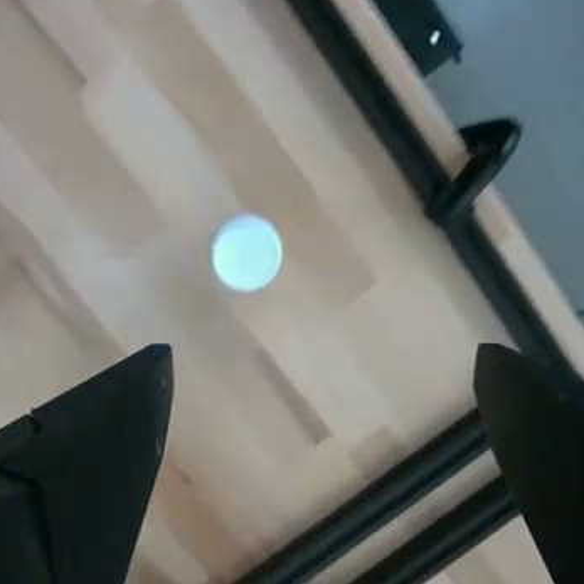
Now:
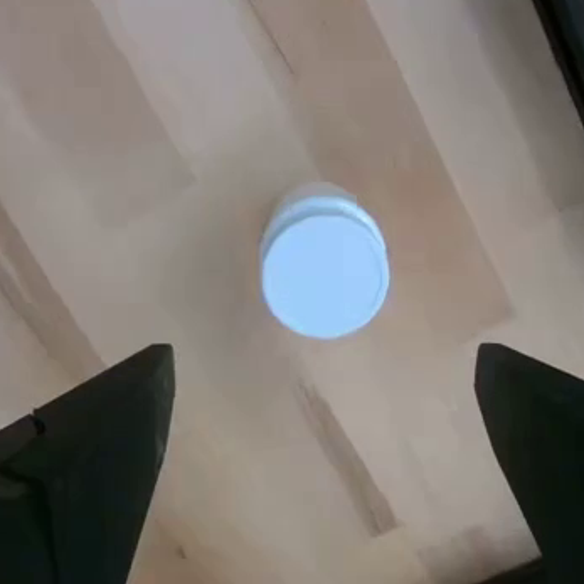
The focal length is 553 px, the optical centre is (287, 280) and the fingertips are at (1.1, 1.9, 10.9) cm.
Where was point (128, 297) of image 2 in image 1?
[133, 301]
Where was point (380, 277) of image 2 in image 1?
[276, 254]
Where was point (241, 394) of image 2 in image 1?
[214, 357]
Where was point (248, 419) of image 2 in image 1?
[220, 374]
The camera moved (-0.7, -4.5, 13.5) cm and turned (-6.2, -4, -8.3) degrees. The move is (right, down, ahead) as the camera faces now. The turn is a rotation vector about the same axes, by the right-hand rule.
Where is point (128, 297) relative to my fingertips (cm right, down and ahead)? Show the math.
Same point in image 1: (133, 301)
Lens distortion: small
Without the rotation = (133, 301) rotated by (6.2, 4, 8.3) degrees = (176, 222)
Disparity in y = 222 - 297 = -75 px
Pixels from centre = 222 - 280 = -58 px
Depth = (focal length * move down - pixels from centre * move ahead) / disparity = (553 * (-4.5) - (-58) * 13.5) / (-75) = (-2488.5 - (-783)) / (-75) = -1705.5 / (-75) = 22.7 cm
Right of the camera = (x - centre x) * depth / focal length = (128 - 287) * 22.7 / 553 = -6.5 cm
Down from the camera = (y - centre y) * depth / focal length = (297 - 280) * 22.7 / 553 = 0.7 cm
From the fingertips = (right, down, depth) - fingertips = (-6.5, 0.7, 22.7) - (1.1, 1.9, 10.9) = (-7.6, -1.2, 11.8) cm
If I closed now, would that point be between the fingertips? no
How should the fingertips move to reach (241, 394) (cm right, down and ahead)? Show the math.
Same point in image 1: (214, 357)
Lens distortion: small
Without the rotation = (214, 357) rotated by (6.2, 4, 8.3) degrees = (247, 288)
Disparity in y = 288 - 394 = -106 px
Pixels from centre = 288 - 280 = 8 px
Depth = (focal length * move down - pixels from centre * move ahead) / disparity = (553 * (-4.5) - 8 * 13.5) / (-106) = (-2488.5 - 108) / (-106) = -2596.5 / (-106) = 24.5 cm
Right of the camera = (x - centre x) * depth / focal length = (241 - 287) * 24.5 / 553 = -2.0 cm
Down from the camera = (y - centre y) * depth / focal length = (394 - 280) * 24.5 / 553 = 5.1 cm
From the fingertips = (right, down, depth) - fingertips = (-2.0, 5.1, 24.5) - (1.1, 1.9, 10.9) = (-3.1, 3.2, 13.6) cm
If I closed now, would that point be between the fingertips? no
